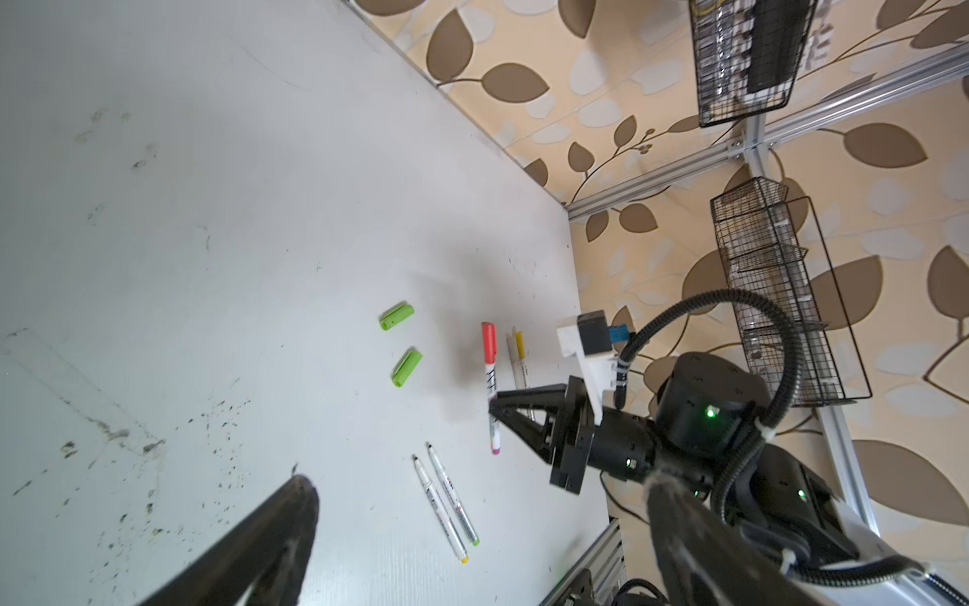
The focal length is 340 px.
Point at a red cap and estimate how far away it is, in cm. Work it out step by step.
Position in the image: (489, 333)
Endpoints: (488, 323), (491, 363)
Size in the image = √((491 − 488)² + (363 − 323)²) = 40 px
Real size ≈ 4.5 cm
Distance = focal length × real size ÷ size in the image = 340 × 4.5 ÷ 40 = 38.2 cm
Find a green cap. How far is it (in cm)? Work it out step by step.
Position in the image: (412, 358)
Endpoints: (394, 384), (417, 351)
Size in the image = √((417 − 394)² + (384 − 351)²) = 40 px
Real size ≈ 4.0 cm
Distance = focal length × real size ÷ size in the image = 340 × 4.0 ÷ 40 = 34.0 cm
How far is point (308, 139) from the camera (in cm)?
31.9
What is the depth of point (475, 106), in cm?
58.2
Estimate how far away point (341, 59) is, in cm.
37.3
